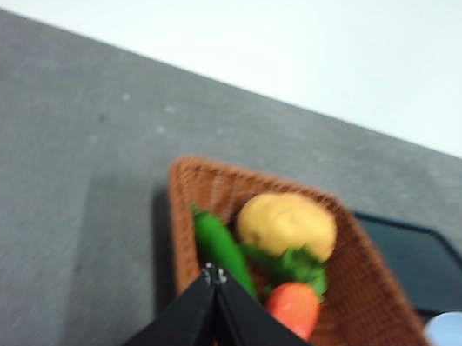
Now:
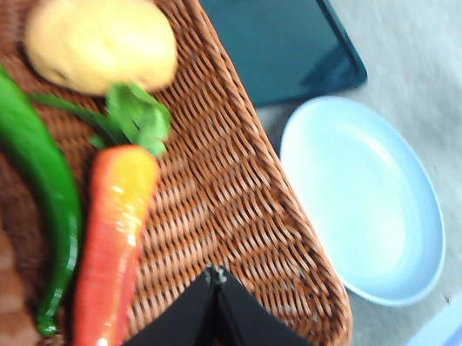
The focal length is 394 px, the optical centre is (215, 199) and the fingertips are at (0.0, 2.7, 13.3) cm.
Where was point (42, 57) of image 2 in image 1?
[248, 225]
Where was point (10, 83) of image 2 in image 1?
[226, 234]
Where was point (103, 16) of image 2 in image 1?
[292, 205]
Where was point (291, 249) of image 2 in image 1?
out of view
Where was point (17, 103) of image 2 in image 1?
[228, 245]
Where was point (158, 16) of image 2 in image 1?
[326, 214]
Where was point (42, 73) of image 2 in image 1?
[242, 238]
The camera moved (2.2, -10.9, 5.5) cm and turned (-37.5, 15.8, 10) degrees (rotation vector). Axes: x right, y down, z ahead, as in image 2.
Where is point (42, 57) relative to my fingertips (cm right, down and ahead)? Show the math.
Same point in image 1: (248, 225)
Lens distortion: small
Corrected for the turn = (248, 225) rotated by (37.5, -15.8, -10) degrees = (108, -63)
Shift in y = -63 − 57 = -120 px
Pixels from centre = -63 − 199 = -262 px
Depth = (focal length × move down − pixels from centre × move ahead) ÷ shift = (394 × (-10.9) − (-262) × 5.5) ÷ (-120) = (-4294.6 − (-1441)) ÷ (-120) = -2853.6 ÷ (-120) = 23.8 cm
Right of the camera = (x − centre x) × depth ÷ focal length = (42 − 215) × 23.8 ÷ 394 = -10.5 cm
Down from the camera = (y − centre y) × depth ÷ focal length = (57 − 199) × 23.8 ÷ 394 = -8.6 cm
From the fingertips = (right, down, depth) − fingertips = (-10.5, -8.6, 23.8) − (0.0, 2.7, 13.3) = (-10.5, -11.3, 10.5) cm
Would the fingertips close on that exact spot? no
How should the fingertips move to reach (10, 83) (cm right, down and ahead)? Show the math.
Same point in image 1: (226, 234)
Lens distortion: small
Corrected for the turn = (226, 234) rotated by (37.5, -15.8, -10) degrees = (84, -47)
Shift in y = -47 − 83 = -130 px
Pixels from centre = -47 − 199 = -246 px
Depth = (focal length × move down − pixels from centre × move ahead) ÷ shift = (394 × (-10.9) − (-246) × 5.5) ÷ (-130) = (-4294.6 − (-1353)) ÷ (-130) = -2941.6 ÷ (-130) = 22.6 cm
Right of the camera ≈ -11.6 cm
Down from the camera ≈ -6.6 cm
From the fingertips = (right, down, depth) − fingertips = (-11.6, -6.6, 22.6) − (0.0, 2.7, 13.3) = (-11.6, -9.3, 9.3) cm
Would the fingertips close on that exact spot? no
